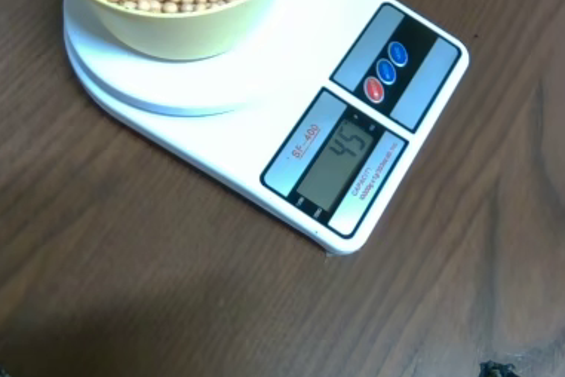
> How wide must the gripper open to fit around the display at (x=343, y=155)?
1) 0.021m 2) 0.010m
1)
> Find the depth of the scale.
1) 0.254m 2) 0.529m
1)
> Report the depth value at the pale yellow-green bowl.
1) 0.215m 2) 0.306m
1)
